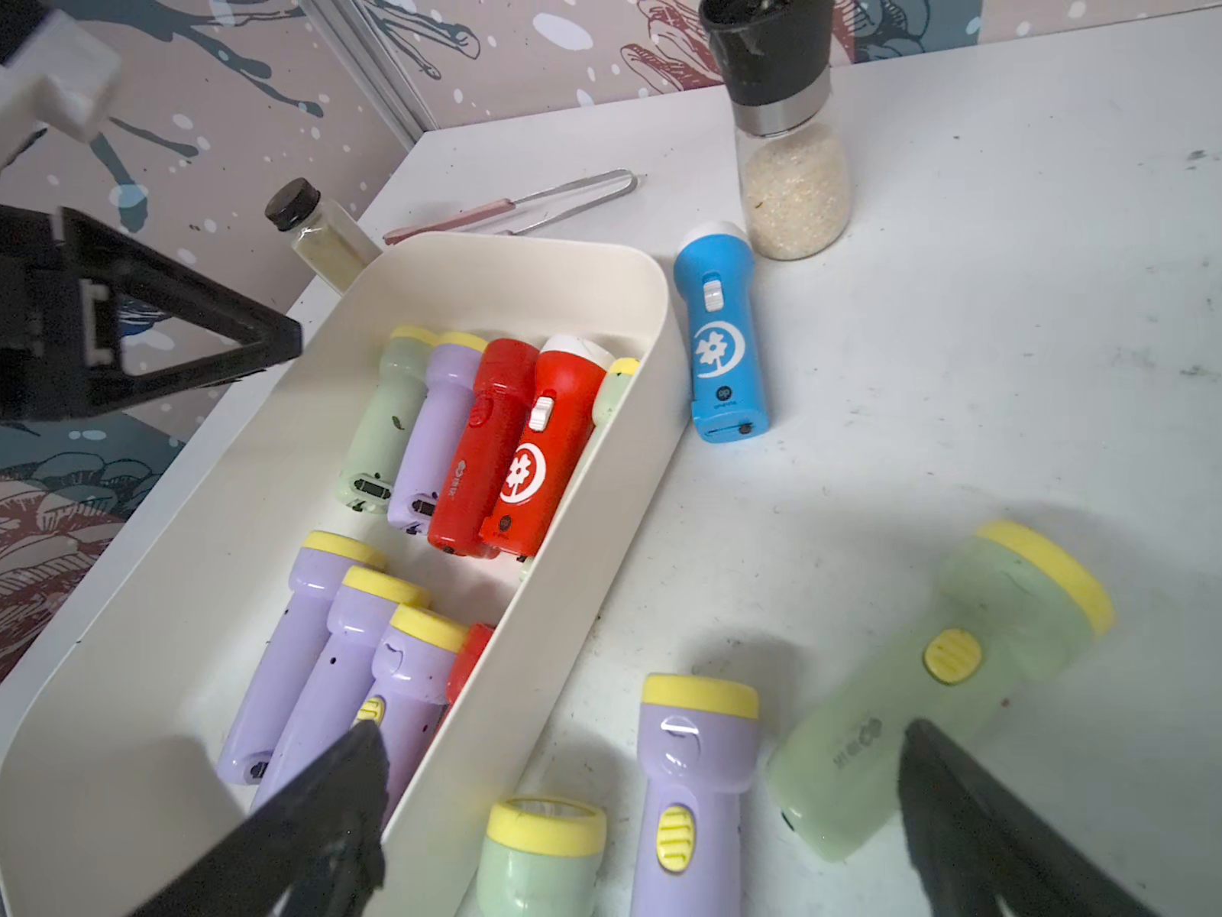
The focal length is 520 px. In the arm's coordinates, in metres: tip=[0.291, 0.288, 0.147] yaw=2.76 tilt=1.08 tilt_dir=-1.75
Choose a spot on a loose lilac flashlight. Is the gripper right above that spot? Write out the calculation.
Loose lilac flashlight: at (695, 763)
Spot straight below the gripper: (752, 782)
Gap right in the picture ≈ -0.017 m
Gap up in the picture ≈ 0.004 m
Picture right, in the arm's axes = (cos(yaw), sin(yaw)) = (cos(2.76), sin(2.76)) = (-0.928, 0.372)
Picture up, in the arm's axes = (-sin(yaw), cos(yaw)) = (-0.372, -0.928)
Move = gap right × picture right + gap up × picture up = -0.017 × (-0.928, 0.372) + 0.004 × (-0.372, -0.928) = (0.014, -0.010) m
Target = tip + move = (0.291, 0.288) + (0.014, -0.010) = (0.305, 0.278) m
Length of the move = √(0.014² + (-0.010)²) = 0.017 m
Lined up (within 0.02 m)? 0.017 < 0.02, so yes
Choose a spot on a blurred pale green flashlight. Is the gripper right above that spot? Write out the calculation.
Blurred pale green flashlight: at (938, 682)
Spot straight below the gripper: (752, 782)
Gap right in the picture ≈ 0.063 m
Gap up in the picture ≈ 0.024 m
Picture right, in the arm's axes = (cos(yaw), sin(yaw)) = (cos(2.76), sin(2.76)) = (-0.928, 0.372)
Picture up, in the arm's axes = (-sin(yaw), cos(yaw)) = (-0.372, -0.928)
Move = gap right × picture right + gap up × picture up = 0.063 × (-0.928, 0.372) + 0.024 × (-0.372, -0.928) = (-0.067, 0.001) m
Target = tip + move = (0.291, 0.288) + (-0.067, 0.001) = (0.224, 0.289) m
Length of the move = √((-0.067)² + 0.001²) = 0.067 m
Lined up (within 0.02 m)? 0.067 ≥ 0.02, so no
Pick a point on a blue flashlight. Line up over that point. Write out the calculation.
Blue flashlight: at (720, 350)
Spot straight below the gripper: (752, 782)
Gap right in the picture ≈ 0.004 m
Gap up in the picture ≈ 0.179 m
Picture right, in the arm's axes = (cos(yaw), sin(yaw)) = (cos(2.76), sin(2.76)) = (-0.928, 0.372)
Picture up, in the arm's axes = (-sin(yaw), cos(yaw)) = (-0.372, -0.928)
Move = gap right × picture right + gap up × picture up = 0.004 × (-0.928, 0.372) + 0.179 × (-0.372, -0.928) = (-0.070, -0.165) m
Target = tip + move = (0.291, 0.288) + (-0.070, -0.165) = (0.221, 0.123) m
Length of the move = √((-0.070)² + (-0.165)²) = 0.179 m
Lined up before moving (within 0.02 m)? 0.179 ≥ 0.02, so no
